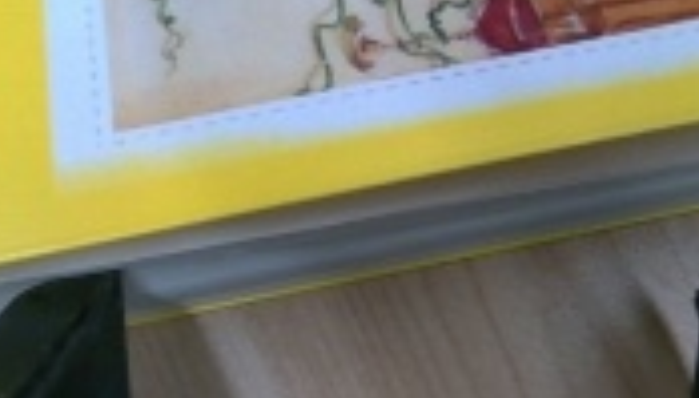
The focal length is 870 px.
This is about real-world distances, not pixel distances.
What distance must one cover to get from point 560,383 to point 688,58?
41mm

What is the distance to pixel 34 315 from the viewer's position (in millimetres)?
78

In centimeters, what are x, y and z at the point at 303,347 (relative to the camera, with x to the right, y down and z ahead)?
(-0.6, 1.8, 10.5)

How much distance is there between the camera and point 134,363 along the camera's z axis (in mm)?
104

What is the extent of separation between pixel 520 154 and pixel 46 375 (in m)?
0.055

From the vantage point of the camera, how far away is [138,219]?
0.296 ft

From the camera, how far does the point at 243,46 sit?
105 mm

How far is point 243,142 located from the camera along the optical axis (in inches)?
3.85

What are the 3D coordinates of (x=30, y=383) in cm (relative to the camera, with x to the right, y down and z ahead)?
(-2.5, 1.5, 6.8)

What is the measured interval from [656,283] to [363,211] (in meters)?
0.038

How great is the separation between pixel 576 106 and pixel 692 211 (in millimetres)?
23

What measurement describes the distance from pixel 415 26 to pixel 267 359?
0.044 metres

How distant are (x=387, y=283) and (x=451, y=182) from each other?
16mm

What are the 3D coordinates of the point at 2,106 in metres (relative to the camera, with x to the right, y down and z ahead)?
(-0.040, -0.010, 0.100)

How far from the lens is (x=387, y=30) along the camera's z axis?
10.7 centimetres

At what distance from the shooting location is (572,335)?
10.5 cm

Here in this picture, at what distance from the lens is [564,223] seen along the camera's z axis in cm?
10.8

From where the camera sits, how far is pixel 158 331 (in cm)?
10.6
